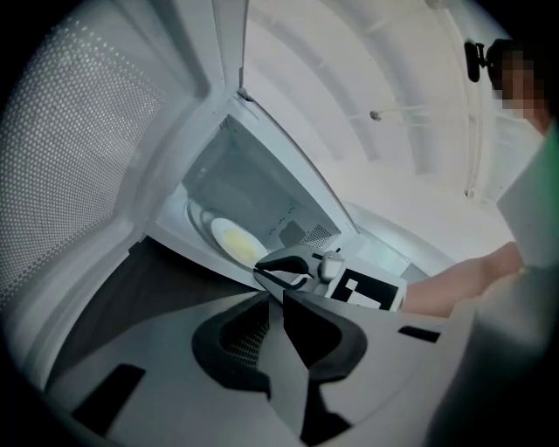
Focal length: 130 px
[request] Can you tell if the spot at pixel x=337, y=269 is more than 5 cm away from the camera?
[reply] Yes.
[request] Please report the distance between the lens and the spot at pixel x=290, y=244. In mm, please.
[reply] Approx. 362 mm.
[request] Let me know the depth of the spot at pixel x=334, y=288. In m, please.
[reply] Approx. 0.118 m.
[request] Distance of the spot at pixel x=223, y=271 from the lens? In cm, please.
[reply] Approx. 22.7 cm.
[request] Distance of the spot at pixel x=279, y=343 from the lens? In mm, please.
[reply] Approx. 205 mm.
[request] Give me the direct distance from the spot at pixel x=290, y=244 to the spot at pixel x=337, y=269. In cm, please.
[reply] Approx. 23.9 cm.
